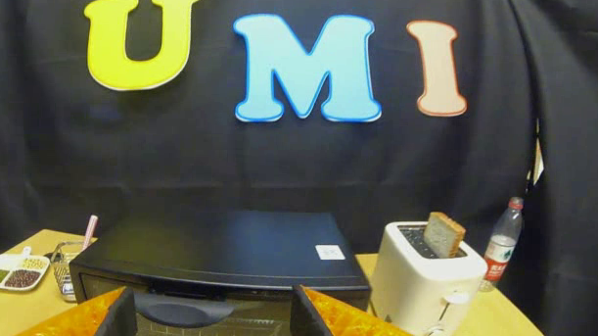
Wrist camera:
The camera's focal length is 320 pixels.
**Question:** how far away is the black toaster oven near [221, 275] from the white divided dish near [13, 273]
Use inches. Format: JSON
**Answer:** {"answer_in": 19.2}

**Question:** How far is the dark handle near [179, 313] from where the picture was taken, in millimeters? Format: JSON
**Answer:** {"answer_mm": 247}

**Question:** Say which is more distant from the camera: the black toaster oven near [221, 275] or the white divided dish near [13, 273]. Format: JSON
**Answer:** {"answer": "white divided dish"}

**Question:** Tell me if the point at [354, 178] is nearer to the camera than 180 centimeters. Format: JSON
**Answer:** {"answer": true}

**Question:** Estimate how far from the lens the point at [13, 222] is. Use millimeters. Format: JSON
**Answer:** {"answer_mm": 706}

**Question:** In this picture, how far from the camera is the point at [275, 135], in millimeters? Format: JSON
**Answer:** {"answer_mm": 806}

